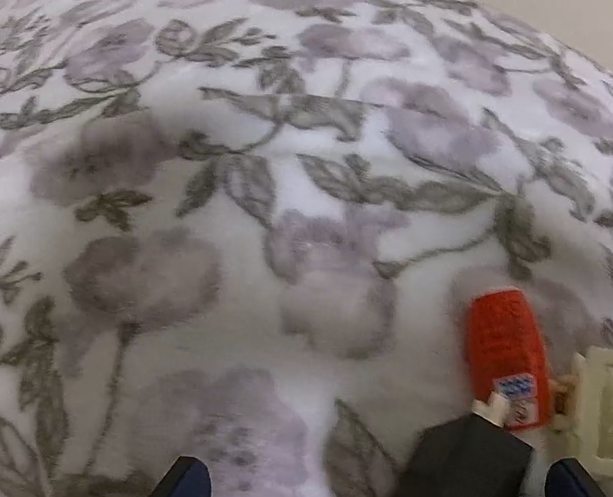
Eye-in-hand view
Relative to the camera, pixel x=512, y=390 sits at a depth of 4.8 in.
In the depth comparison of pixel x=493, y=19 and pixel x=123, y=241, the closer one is pixel x=123, y=241.
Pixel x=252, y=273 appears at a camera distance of 6.2 in.
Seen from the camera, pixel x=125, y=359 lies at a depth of 5.5 in.
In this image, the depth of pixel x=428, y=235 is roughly 6.7 in.
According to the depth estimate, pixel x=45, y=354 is 5.4 in from the camera.
